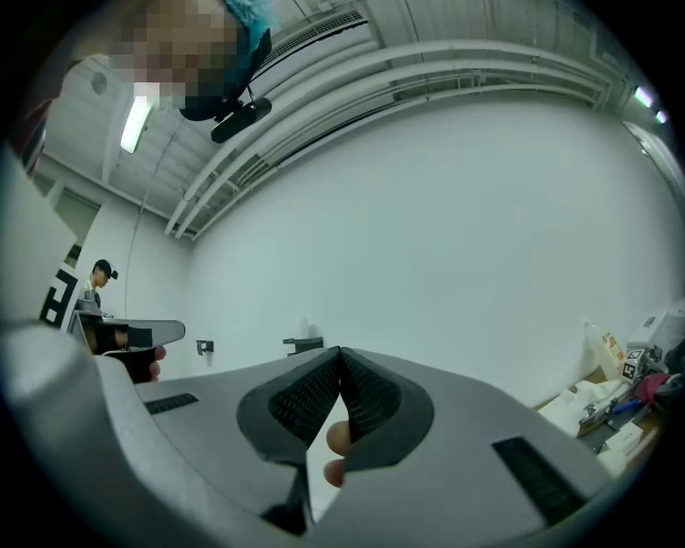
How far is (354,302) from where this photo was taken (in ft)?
2.281

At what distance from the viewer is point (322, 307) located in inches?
29.59

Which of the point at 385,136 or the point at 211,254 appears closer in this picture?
the point at 385,136

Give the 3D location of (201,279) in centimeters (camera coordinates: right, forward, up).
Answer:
(-157.1, 143.3, -9.9)

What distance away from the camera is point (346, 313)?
696 millimetres

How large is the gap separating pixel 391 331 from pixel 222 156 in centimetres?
176.8

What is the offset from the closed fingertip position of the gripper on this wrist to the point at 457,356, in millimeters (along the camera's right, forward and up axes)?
(411, 362, -256)

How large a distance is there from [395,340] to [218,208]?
2524 mm

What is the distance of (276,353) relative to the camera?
0.781 meters

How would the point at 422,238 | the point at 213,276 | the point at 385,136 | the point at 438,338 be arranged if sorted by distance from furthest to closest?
the point at 213,276, the point at 385,136, the point at 422,238, the point at 438,338

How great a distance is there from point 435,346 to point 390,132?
4.403ft

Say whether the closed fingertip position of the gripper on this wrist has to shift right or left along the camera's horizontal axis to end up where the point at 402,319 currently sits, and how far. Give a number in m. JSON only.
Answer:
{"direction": "right", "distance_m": 0.233}

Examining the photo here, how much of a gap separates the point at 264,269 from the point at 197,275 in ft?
4.352

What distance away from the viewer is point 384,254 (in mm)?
702

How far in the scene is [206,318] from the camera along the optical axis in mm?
1198

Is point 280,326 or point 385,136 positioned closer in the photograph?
point 280,326

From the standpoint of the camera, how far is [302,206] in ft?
3.401

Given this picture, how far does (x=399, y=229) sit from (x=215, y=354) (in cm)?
158.9

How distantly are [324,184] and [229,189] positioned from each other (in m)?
1.485

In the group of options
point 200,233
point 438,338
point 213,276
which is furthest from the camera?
point 200,233

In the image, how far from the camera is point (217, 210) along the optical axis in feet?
5.932

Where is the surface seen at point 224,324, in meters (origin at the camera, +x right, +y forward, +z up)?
(-0.933, 1.048, -0.419)

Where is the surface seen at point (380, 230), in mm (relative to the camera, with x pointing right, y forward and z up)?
(170, 745, 191)

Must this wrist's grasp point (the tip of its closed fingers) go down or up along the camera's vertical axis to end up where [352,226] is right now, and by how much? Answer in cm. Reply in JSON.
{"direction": "up", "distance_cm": 28.4}

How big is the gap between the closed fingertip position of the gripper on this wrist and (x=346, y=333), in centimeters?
60.3

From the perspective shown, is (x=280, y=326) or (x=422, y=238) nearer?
(x=422, y=238)

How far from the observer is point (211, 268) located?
1.388 meters
